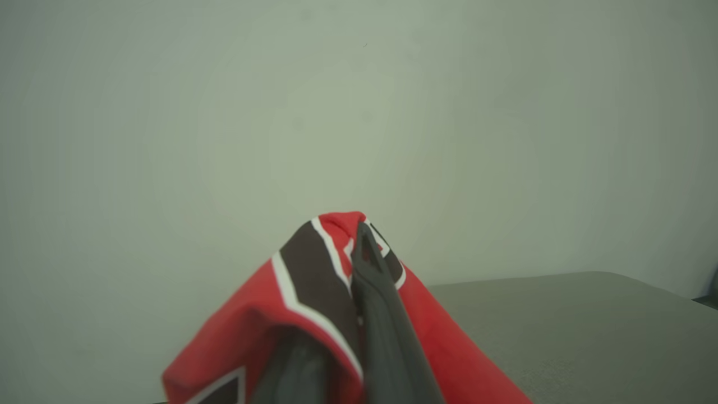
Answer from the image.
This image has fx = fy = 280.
* **camera-to-spot at (562, 347) distance:** 45 cm
* **the spot at (508, 15) depth:** 55 cm
* **depth of the spot at (99, 363):** 55 cm
* **the spot at (511, 82) camera distance:** 60 cm
* **the spot at (99, 363) / the spot at (511, 82) distance:** 107 cm
* **closest to lens, the spot at (454, 179) or the spot at (637, 161):** the spot at (454, 179)
* **the spot at (195, 92) z-depth:** 47 cm
